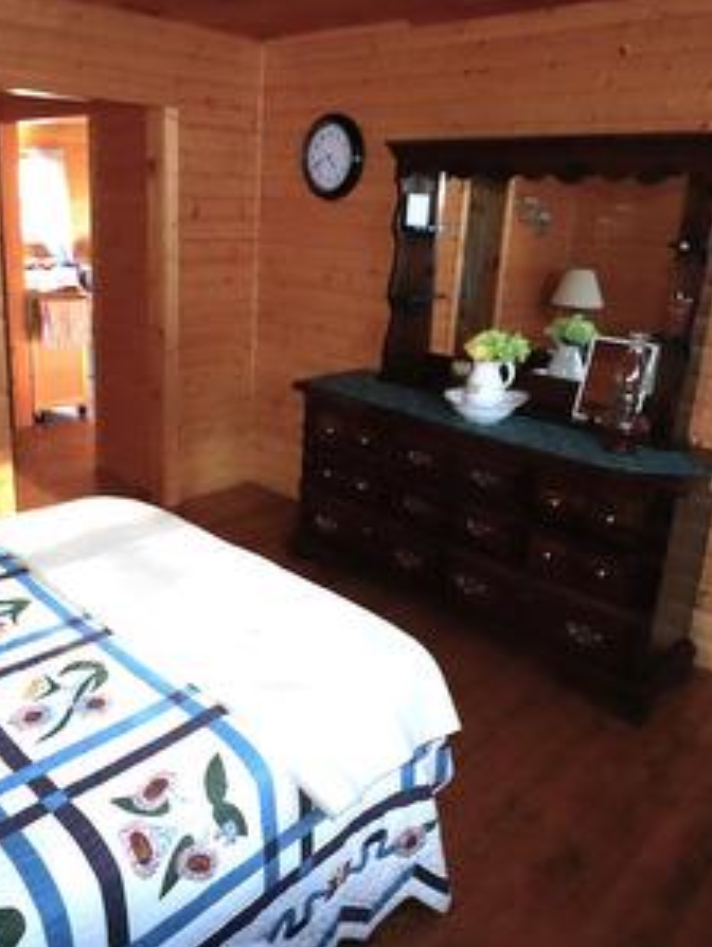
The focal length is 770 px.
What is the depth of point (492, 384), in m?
2.955
